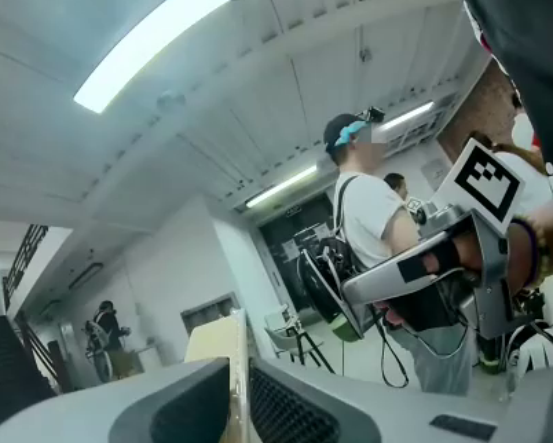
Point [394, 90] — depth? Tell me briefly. The camera sees point [394, 90] at a depth of 3.58 m.
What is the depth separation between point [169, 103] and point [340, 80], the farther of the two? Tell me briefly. The difference in camera distance, point [340, 80] minus point [169, 103], is 1.06 m.
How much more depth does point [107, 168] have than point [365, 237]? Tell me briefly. Point [107, 168] sits deeper in the scene than point [365, 237], by 0.96 m.
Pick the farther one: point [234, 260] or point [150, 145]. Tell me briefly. Comparing point [150, 145] and point [234, 260], the more distant object is point [234, 260].
